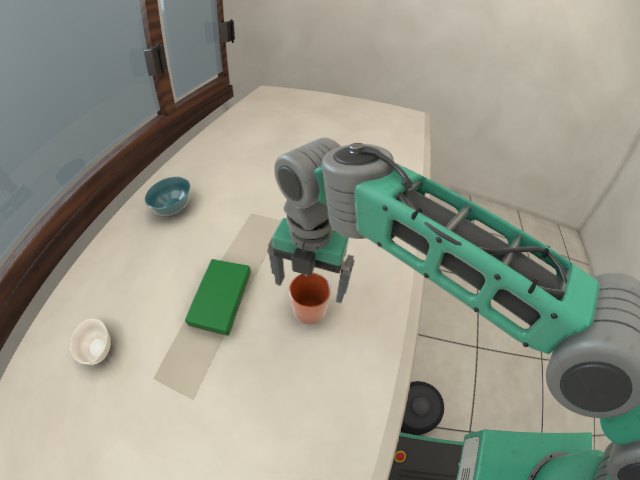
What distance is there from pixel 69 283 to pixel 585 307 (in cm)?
100.8

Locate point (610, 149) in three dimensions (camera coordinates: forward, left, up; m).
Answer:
(1.478, -2.276, 0.709)

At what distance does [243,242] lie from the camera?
74.5 cm

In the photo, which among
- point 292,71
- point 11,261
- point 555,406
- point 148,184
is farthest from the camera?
point 292,71

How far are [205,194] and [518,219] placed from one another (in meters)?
2.404

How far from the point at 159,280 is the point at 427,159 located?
97.5 cm

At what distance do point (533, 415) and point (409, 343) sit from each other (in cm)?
133.7

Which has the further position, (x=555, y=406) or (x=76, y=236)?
(x=555, y=406)

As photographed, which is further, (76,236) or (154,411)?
(76,236)

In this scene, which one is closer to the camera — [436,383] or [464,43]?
[436,383]

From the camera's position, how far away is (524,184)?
2035 millimetres

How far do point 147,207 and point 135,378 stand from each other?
0.533m

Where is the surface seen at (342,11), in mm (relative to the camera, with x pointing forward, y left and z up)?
(1572, -148, 1506)

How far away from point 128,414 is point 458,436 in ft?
4.533

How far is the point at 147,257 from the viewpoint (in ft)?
2.291

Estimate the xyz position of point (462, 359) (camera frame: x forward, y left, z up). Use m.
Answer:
(1.389, -0.761, -0.638)

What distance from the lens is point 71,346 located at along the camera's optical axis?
46.9 centimetres

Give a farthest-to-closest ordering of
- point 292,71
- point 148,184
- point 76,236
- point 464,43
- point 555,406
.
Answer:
point 292,71
point 464,43
point 555,406
point 148,184
point 76,236

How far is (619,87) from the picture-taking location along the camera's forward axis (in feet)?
3.750

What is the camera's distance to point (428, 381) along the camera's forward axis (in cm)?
131.6

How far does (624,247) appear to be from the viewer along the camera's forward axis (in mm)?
1415

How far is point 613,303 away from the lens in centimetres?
14.7

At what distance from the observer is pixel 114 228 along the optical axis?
2.494 ft
